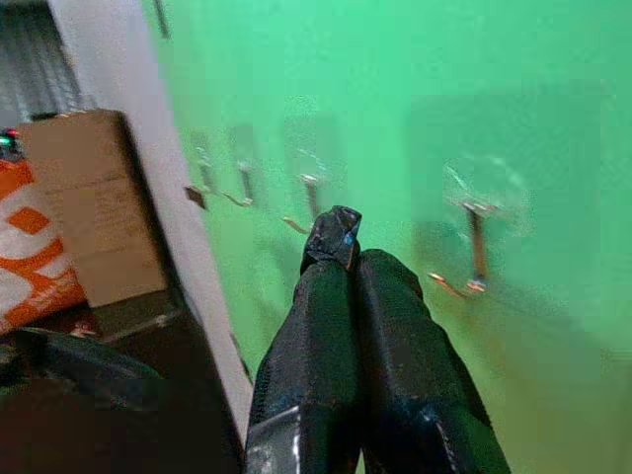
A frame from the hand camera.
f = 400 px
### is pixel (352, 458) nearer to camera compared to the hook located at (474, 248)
yes

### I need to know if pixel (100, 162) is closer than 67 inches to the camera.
yes

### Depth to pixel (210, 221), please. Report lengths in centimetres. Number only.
42.2

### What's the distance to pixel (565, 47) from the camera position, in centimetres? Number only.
7.8

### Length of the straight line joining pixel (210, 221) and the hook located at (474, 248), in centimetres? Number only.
34.7

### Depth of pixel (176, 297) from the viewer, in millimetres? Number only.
848

